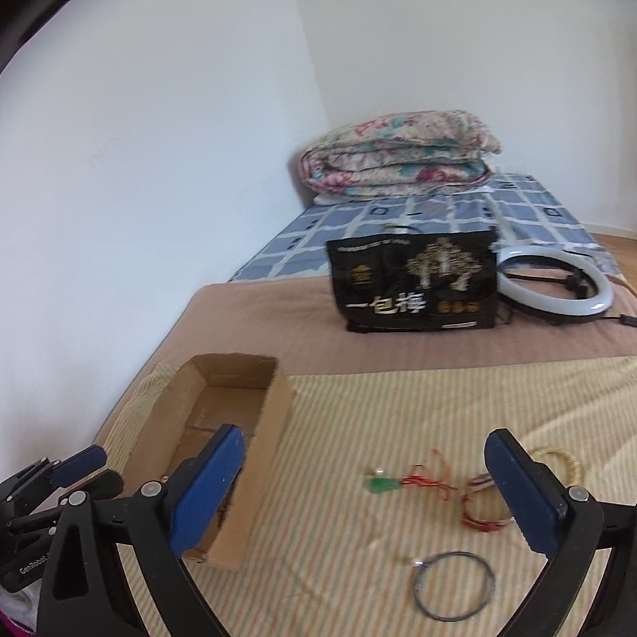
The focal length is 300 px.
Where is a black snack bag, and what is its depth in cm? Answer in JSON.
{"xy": [390, 281], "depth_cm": 40.8}
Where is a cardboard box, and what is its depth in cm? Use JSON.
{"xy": [243, 390], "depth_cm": 40.4}
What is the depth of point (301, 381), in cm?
40.6
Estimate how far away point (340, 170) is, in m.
0.997
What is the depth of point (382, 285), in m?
0.413
